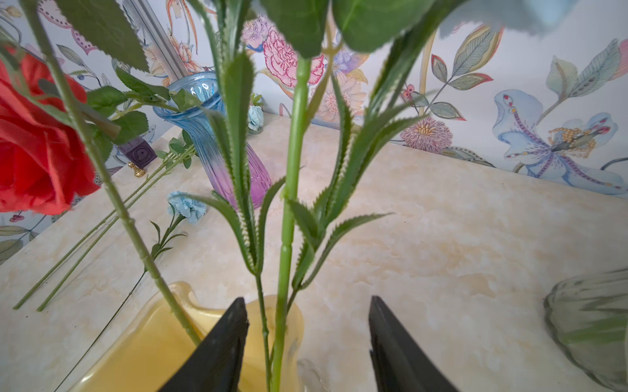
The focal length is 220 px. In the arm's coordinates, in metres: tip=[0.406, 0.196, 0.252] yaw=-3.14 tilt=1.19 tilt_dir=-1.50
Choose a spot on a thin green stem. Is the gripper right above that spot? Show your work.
Thin green stem: pixel (299, 104)
Spot straight below the gripper: (340, 367)
Error right in the picture ≈ 0.007 m, after correcting for the viewing angle (in raw pixels, the point is left of the landing spot)
Error up in the picture ≈ 0.047 m
Picture right, in the arm's axes = (cos(yaw), sin(yaw)) = (cos(-3.14), sin(-3.14)) = (-1.000, -0.002)
Picture up, in the arm's axes = (-sin(yaw), cos(yaw)) = (0.002, -1.000)
Move = error right * picture right + error up * picture up = 0.007 * (-1.000, -0.002) + 0.047 * (0.002, -1.000) = (-0.007, -0.047) m
Goal = tip + move = (0.406, 0.196) + (-0.007, -0.047) = (0.399, 0.149) m
Length of the move = sqrt((-0.007)^2 + (-0.047)^2) = 0.048 m
Lined up (within 0.02 m)? 0.048 >= 0.02, so no
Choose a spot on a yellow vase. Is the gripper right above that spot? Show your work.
Yellow vase: pixel (153, 346)
Spot straight below the gripper: (340, 367)
Error right in the picture ≈ -0.093 m
Error up in the picture ≈ -0.008 m, after correcting for the viewing angle (in raw pixels, the point is above the landing spot)
Picture right, in the arm's axes = (cos(yaw), sin(yaw)) = (cos(-3.14), sin(-3.14)) = (-1.000, -0.002)
Picture up, in the arm's axes = (-sin(yaw), cos(yaw)) = (0.002, -1.000)
Move = error right * picture right + error up * picture up = -0.093 * (-1.000, -0.002) + (-0.008) * (0.002, -1.000) = (0.093, 0.008) m
Goal = tip + move = (0.406, 0.196) + (0.093, 0.008) = (0.499, 0.204) m
Length of the move = sqrt(0.093^2 + 0.008^2) = 0.093 m
Lined up (within 0.02 m)? 0.093 >= 0.02, so no
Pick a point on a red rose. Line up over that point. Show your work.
Red rose: pixel (46, 169)
Spot straight below the gripper: (340, 367)
Error right in the picture ≈ -0.131 m
Error up in the picture ≈ 0.055 m
Picture right, in the arm's axes = (cos(yaw), sin(yaw)) = (cos(-3.14), sin(-3.14)) = (-1.000, -0.002)
Picture up, in the arm's axes = (-sin(yaw), cos(yaw)) = (0.002, -1.000)
Move = error right * picture right + error up * picture up = -0.131 * (-1.000, -0.002) + 0.055 * (0.002, -1.000) = (0.131, -0.055) m
Goal = tip + move = (0.406, 0.196) + (0.131, -0.055) = (0.537, 0.141) m
Length of the move = sqrt(0.131^2 + (-0.055)^2) = 0.142 m
Already lined up (within 0.02 m)? 0.142 >= 0.02, so no
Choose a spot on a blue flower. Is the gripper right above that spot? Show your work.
Blue flower: pixel (188, 207)
Spot straight below the gripper: (340, 367)
Error right in the picture ≈ -0.268 m
Error up in the picture ≈ 0.223 m
Picture right, in the arm's axes = (cos(yaw), sin(yaw)) = (cos(-3.14), sin(-3.14)) = (-1.000, -0.002)
Picture up, in the arm's axes = (-sin(yaw), cos(yaw)) = (0.002, -1.000)
Move = error right * picture right + error up * picture up = -0.268 * (-1.000, -0.002) + 0.223 * (0.002, -1.000) = (0.268, -0.222) m
Goal = tip + move = (0.406, 0.196) + (0.268, -0.222) = (0.674, -0.026) m
Length of the move = sqrt(0.268^2 + (-0.222)^2) = 0.348 m
Lined up (within 0.02 m)? 0.348 >= 0.02, so no
